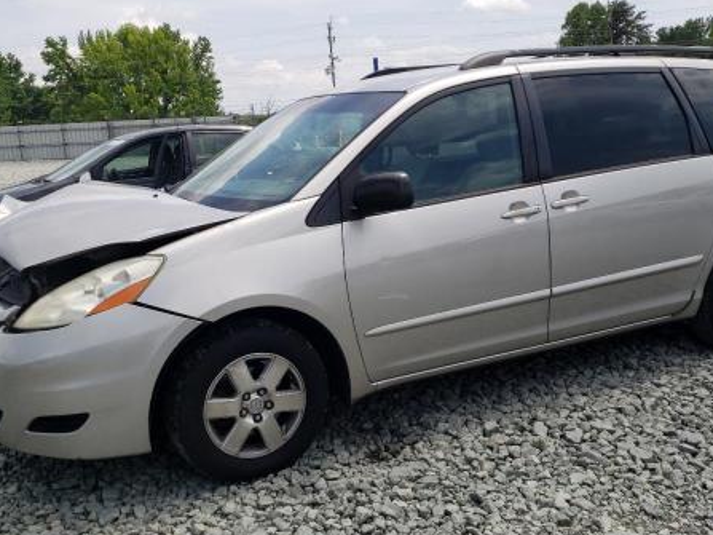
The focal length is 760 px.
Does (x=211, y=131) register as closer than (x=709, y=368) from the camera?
No

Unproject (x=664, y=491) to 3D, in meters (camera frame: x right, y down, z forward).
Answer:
(1.29, 0.94, 3.15)

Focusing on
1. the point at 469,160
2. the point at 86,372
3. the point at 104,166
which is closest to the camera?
the point at 86,372

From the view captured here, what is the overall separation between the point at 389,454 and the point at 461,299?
81 cm

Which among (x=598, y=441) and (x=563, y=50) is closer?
(x=598, y=441)

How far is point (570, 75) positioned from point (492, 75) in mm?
506

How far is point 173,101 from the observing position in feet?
228

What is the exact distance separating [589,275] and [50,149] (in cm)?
4609

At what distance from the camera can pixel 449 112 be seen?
3.78 m

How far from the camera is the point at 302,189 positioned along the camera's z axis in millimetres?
3489

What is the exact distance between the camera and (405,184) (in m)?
3.37

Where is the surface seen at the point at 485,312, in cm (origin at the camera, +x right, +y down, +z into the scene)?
(64, 22, 373)

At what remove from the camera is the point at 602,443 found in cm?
358

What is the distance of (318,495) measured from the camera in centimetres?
325

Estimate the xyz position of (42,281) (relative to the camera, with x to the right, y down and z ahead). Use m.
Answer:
(-1.33, 0.06, 3.25)

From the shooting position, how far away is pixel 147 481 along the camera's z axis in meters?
3.45

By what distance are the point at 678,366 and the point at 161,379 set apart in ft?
9.72

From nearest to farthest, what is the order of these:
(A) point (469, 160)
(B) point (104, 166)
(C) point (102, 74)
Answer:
(A) point (469, 160), (B) point (104, 166), (C) point (102, 74)

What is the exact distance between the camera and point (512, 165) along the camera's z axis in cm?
385

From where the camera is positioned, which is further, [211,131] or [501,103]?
[211,131]

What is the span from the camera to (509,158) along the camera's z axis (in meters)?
3.86

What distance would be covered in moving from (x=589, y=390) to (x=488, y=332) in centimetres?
81

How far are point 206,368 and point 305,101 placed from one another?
6.38 feet
